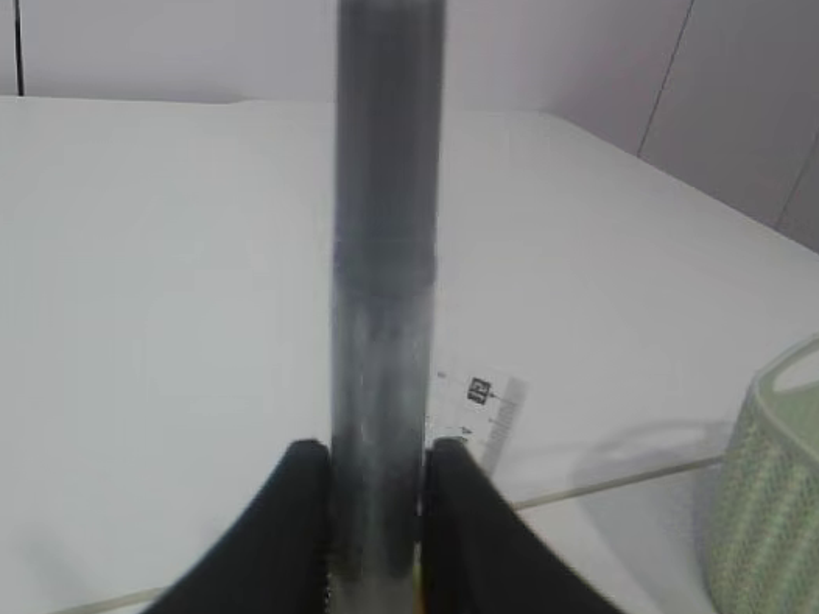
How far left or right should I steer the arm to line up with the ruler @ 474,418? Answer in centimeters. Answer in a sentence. The lateral offset of the ruler @ 474,418 from the gripper fingertips is 2.1 centimeters to the right.
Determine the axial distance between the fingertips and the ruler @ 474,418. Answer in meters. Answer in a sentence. Moving straight along its axis, the tool tip reaches the level of the ruler @ 474,418 after 0.044 meters.
